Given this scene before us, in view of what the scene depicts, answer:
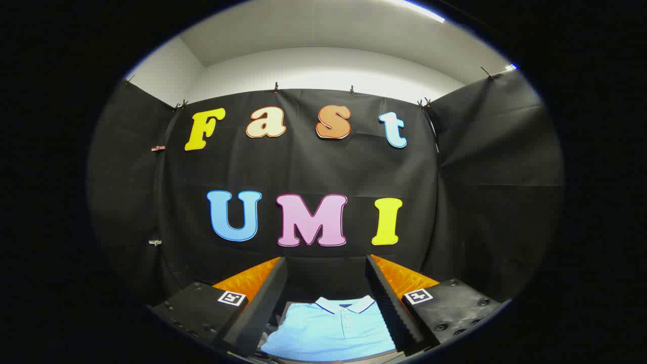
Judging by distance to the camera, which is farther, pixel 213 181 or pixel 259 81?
pixel 259 81

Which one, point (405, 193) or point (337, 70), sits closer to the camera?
point (405, 193)

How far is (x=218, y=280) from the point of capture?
66.1 centimetres

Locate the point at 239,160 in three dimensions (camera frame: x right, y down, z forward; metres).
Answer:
(-0.489, -0.179, 0.815)

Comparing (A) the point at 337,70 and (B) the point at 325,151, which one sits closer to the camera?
(B) the point at 325,151

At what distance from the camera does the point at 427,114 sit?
0.98 meters

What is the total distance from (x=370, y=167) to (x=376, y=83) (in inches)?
35.09

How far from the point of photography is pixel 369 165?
892 mm

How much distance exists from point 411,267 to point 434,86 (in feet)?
6.10

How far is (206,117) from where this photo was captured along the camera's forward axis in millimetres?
825

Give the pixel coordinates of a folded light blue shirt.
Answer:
(331, 328)

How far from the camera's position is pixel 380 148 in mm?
919

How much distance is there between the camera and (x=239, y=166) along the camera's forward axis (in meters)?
0.81

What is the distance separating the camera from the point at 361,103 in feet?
3.17

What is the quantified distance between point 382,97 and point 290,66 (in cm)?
87.1

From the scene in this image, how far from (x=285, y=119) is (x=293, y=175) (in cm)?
40.7

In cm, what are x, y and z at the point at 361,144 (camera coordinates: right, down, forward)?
(19.2, -29.3, 91.0)

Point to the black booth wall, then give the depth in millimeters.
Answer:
[304, 167], 852 millimeters

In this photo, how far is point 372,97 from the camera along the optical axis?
0.99 meters
